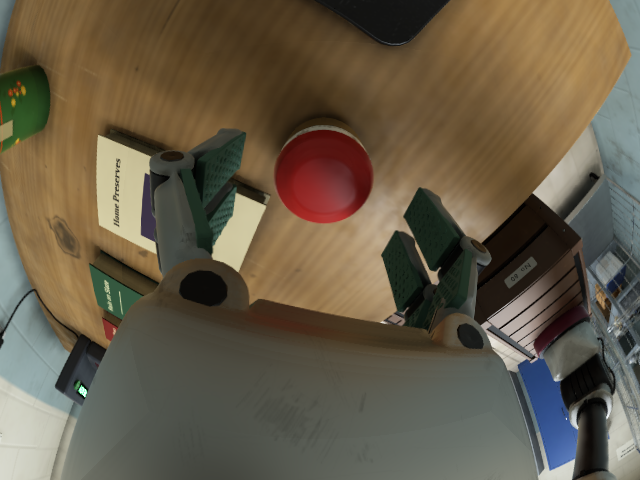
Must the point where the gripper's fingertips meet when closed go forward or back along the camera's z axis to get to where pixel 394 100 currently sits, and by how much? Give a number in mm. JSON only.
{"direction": "forward", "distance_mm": 37}

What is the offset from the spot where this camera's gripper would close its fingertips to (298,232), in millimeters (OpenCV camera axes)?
(-21, 10, 110)

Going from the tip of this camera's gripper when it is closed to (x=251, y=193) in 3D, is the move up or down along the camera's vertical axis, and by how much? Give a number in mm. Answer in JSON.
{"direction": "up", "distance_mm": 23}

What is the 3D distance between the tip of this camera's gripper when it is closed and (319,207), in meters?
0.02

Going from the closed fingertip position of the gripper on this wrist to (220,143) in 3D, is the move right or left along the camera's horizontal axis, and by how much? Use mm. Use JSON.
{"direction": "left", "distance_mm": 41}

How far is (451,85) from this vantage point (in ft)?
0.50

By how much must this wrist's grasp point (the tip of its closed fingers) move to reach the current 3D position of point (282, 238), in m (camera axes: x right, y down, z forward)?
(-0.037, 0.015, 0.115)

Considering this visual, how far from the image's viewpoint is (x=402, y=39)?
123 mm

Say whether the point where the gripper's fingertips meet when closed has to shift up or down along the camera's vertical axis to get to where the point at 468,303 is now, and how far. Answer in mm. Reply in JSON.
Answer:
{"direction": "down", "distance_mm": 35}

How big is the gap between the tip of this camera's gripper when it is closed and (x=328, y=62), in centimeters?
11.2

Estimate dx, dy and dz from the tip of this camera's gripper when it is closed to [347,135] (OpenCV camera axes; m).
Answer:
(0.015, -0.043, 0.008)

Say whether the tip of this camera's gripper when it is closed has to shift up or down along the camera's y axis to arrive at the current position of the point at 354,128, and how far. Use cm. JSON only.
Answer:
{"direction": "up", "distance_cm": 6.8}

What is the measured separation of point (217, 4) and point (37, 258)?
57.5cm

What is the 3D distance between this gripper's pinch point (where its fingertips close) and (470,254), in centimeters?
7.4

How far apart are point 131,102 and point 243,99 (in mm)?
110

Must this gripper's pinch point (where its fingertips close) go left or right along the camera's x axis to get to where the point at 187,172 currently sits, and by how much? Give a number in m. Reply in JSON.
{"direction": "left", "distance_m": 0.041}

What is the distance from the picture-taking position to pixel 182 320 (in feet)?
0.10

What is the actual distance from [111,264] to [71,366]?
483 mm

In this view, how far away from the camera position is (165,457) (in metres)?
0.02

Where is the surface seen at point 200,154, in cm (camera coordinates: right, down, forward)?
(-4.3, -3.1, 8.1)
